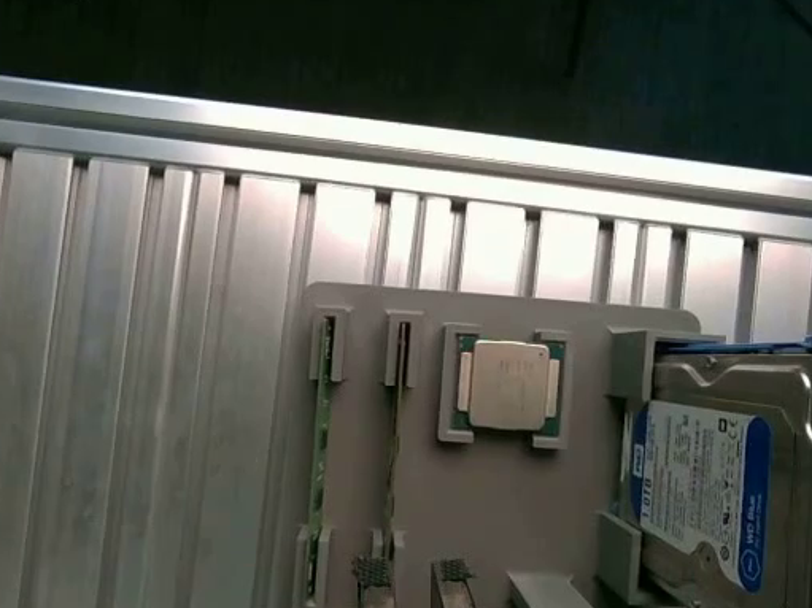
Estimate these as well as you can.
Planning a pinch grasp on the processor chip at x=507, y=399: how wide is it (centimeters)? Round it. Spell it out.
four centimetres
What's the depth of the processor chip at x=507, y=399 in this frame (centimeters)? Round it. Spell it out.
thirty-one centimetres
